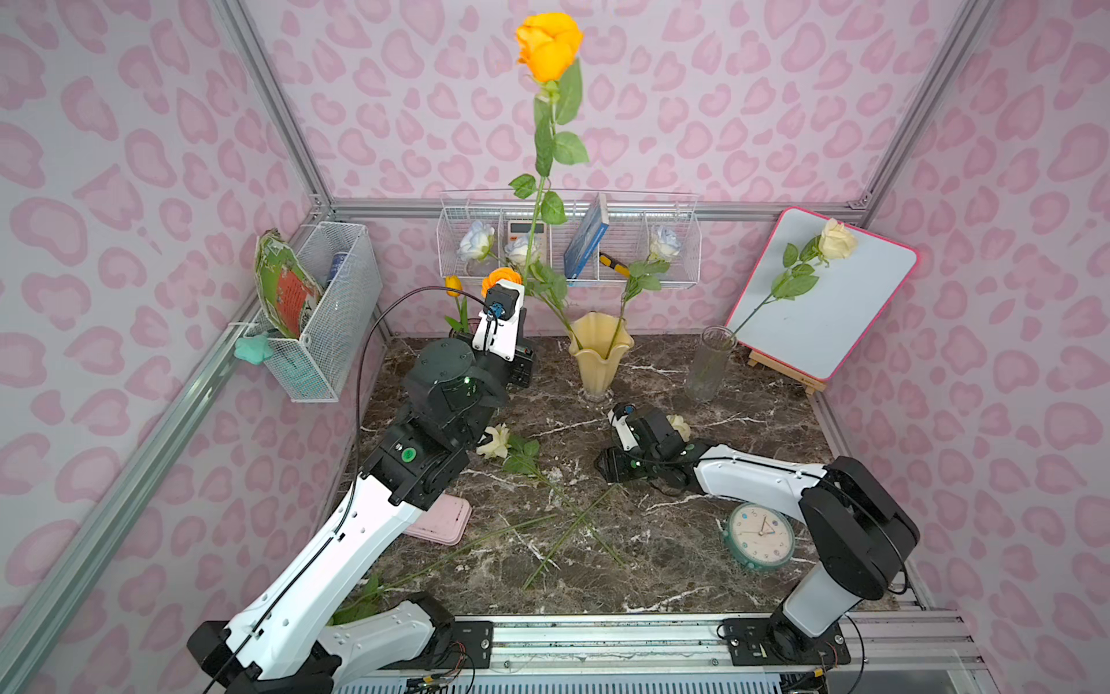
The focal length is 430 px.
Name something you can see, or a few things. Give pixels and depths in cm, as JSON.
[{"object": "blue white rose one", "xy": [476, 244], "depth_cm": 80.6}, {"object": "blue white rose two", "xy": [665, 244], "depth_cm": 83.8}, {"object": "yellow utility knife", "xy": [608, 261], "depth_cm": 99.9}, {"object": "blue book", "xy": [584, 243], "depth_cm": 91.1}, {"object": "yellow ceramic vase", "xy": [600, 343], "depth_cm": 99.3}, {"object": "green red picture card", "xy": [288, 292], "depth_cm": 77.0}]
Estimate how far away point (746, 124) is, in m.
0.861
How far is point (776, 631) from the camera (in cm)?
66.0
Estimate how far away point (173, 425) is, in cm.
57.9
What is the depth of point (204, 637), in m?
0.381
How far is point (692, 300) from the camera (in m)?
1.190
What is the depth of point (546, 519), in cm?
89.6
